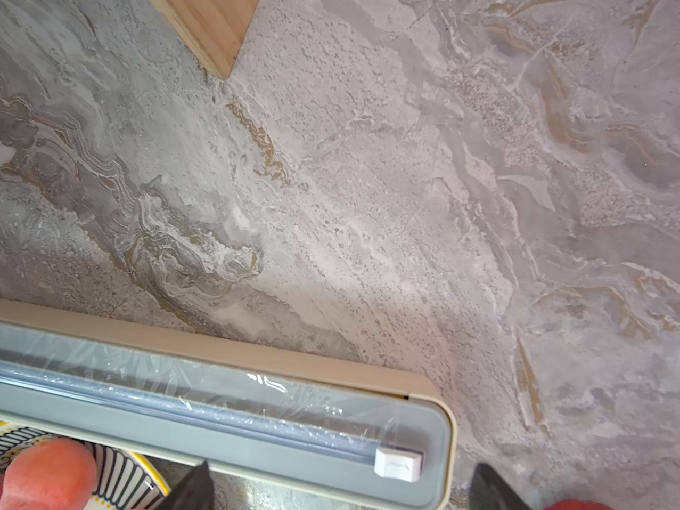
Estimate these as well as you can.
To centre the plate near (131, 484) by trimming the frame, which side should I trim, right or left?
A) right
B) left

A)

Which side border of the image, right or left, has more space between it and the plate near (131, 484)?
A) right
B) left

A)

